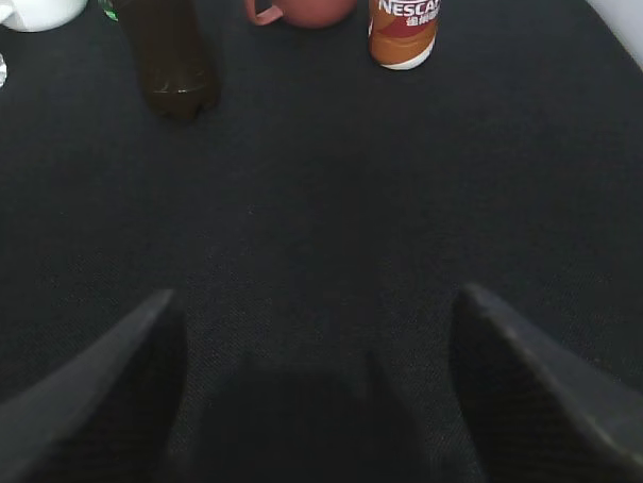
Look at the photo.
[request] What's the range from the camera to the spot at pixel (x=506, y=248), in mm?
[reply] about 320mm
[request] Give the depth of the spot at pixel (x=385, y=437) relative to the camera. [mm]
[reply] about 265mm
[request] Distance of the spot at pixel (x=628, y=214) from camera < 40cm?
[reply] yep
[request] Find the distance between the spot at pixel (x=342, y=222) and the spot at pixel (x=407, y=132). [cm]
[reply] about 9.3cm
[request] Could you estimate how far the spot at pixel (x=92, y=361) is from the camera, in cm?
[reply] about 8.9cm
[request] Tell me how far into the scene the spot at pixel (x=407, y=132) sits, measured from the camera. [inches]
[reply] about 14.9in
